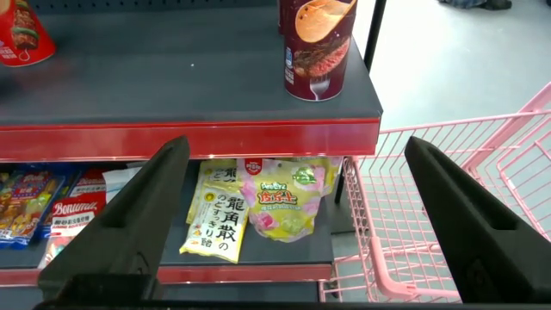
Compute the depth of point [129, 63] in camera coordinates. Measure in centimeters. It's roughly 38.0 centimeters from the lens.
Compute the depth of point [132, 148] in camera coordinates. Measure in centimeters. It's roughly 30.3 centimeters from the lens.
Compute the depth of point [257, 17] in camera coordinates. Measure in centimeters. It's roughly 47.3 centimeters from the lens.
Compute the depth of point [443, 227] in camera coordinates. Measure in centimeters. It's roughly 9.8 centimeters from the lens.
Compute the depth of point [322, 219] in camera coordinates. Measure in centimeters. It's roughly 67.6 centimeters from the lens.
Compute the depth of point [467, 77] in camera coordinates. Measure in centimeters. It's roughly 202.4 centimeters from the lens.
